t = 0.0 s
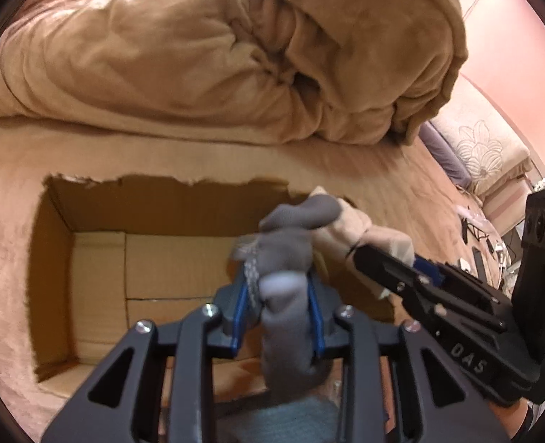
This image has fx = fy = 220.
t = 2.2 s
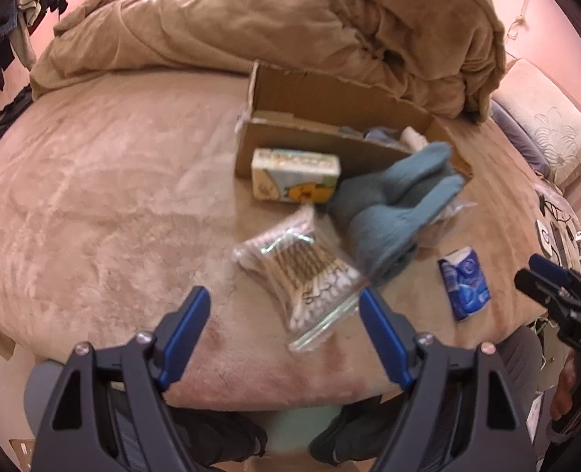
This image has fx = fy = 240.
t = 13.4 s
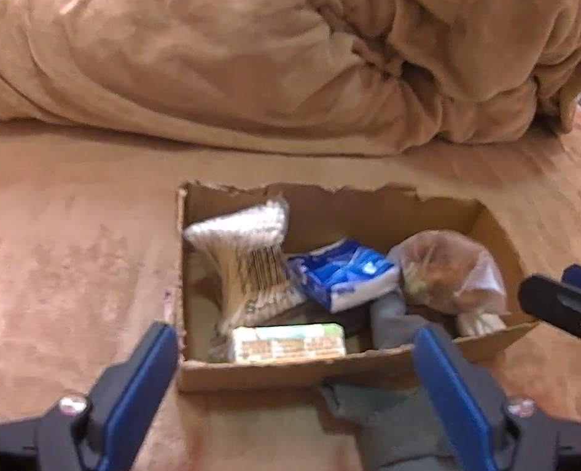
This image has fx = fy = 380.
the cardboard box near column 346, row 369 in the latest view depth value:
19.9 cm
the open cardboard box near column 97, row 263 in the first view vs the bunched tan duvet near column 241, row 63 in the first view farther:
The bunched tan duvet
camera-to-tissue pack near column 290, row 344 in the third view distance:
19.9 cm
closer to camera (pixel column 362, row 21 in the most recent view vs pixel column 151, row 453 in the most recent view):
Pixel column 151, row 453 in the most recent view
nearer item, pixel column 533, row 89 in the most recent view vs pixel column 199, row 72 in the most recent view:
Pixel column 199, row 72 in the most recent view
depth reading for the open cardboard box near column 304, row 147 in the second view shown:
17.5 cm
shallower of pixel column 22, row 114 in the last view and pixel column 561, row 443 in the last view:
Pixel column 561, row 443 in the last view
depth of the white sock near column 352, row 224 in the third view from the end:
14.0 cm
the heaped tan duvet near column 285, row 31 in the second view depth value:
27.7 cm
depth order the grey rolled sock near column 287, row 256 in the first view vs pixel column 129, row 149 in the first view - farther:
Pixel column 129, row 149 in the first view
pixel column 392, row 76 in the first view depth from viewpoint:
20.4 cm
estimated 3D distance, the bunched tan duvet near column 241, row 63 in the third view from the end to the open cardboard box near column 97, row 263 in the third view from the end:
25.9 cm
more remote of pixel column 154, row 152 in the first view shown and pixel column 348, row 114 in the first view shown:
Pixel column 348, row 114 in the first view shown
